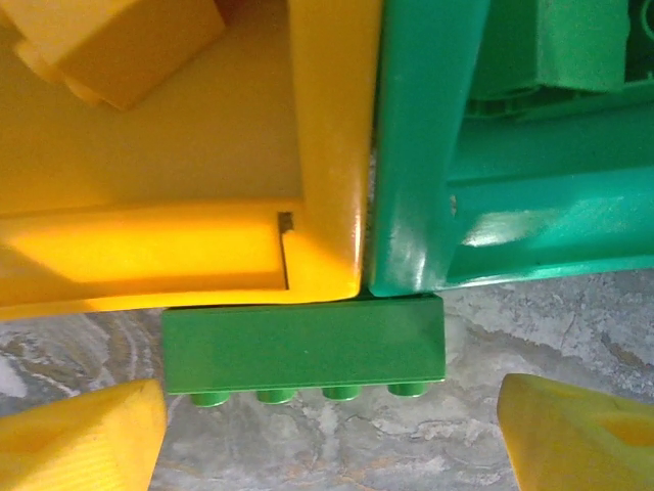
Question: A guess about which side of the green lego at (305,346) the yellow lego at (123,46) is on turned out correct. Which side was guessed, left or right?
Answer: Left.

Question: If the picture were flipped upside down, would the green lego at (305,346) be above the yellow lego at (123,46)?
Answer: Yes.

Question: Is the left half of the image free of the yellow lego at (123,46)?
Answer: No.

